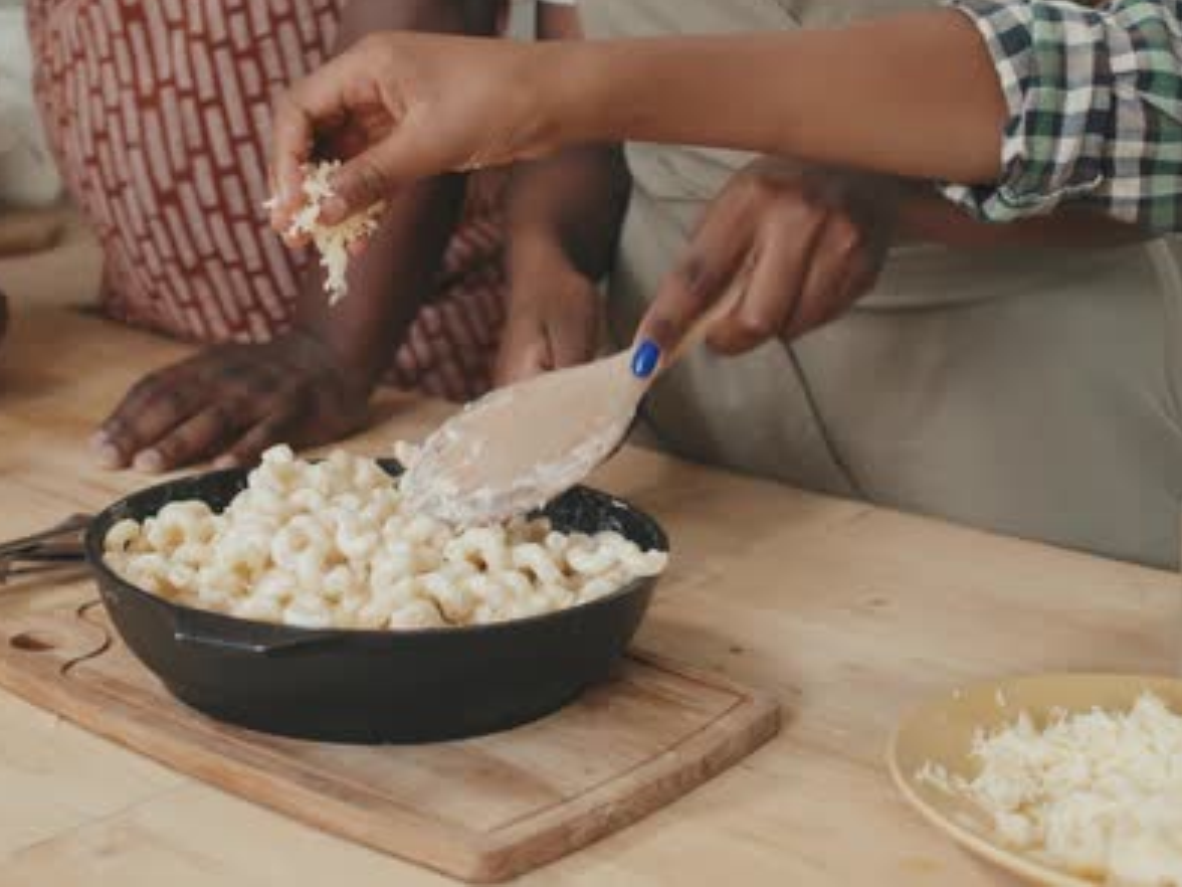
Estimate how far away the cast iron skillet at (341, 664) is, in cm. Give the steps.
Opposite edges: (87, 550), (657, 583)
Physical span ≈ 28.5 cm
Span in the image = √((657 - 87)² + (583 - 550)²) = 571 px
Focal length ≈ 1930 px
Distance = focal length · physical span / span in the image = 1930 · 28.5 / 571 = 96.3 cm
